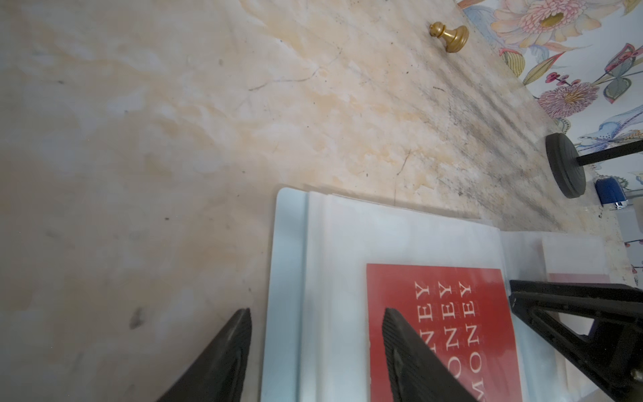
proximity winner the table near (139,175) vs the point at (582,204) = table near (139,175)
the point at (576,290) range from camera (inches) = 6.6
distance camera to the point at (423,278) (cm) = 14.5
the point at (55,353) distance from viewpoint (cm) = 7.0
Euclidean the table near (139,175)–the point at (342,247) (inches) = 3.9
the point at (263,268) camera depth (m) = 0.107
